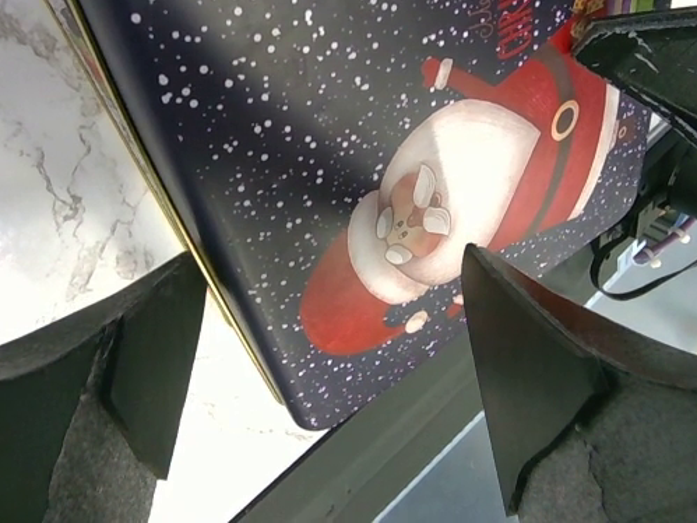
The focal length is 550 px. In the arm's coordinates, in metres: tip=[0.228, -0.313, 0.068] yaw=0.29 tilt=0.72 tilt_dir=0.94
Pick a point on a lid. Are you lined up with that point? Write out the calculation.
Lid: pixel (344, 90)
Spot straight below the gripper: (331, 258)
Gap right in the picture: about 0.000 m
Gap up in the picture: about 0.049 m
Picture right, in the arm's axes = (cos(yaw), sin(yaw)) = (cos(0.29), sin(0.29)) = (0.958, 0.286)
Picture up, in the arm's axes = (-sin(yaw), cos(yaw)) = (-0.286, 0.958)
Move = gap right * picture right + gap up * picture up = 0.000 * (0.958, 0.286) + 0.049 * (-0.286, 0.958) = (-0.014, 0.047) m
Target = tip + move = (0.228, -0.313) + (-0.014, 0.047) = (0.214, -0.266) m
Distance to move = sqrt((-0.014)^2 + 0.047^2) = 0.049 m
Lined up (within 0.02 m)? 0.049 >= 0.02, so no
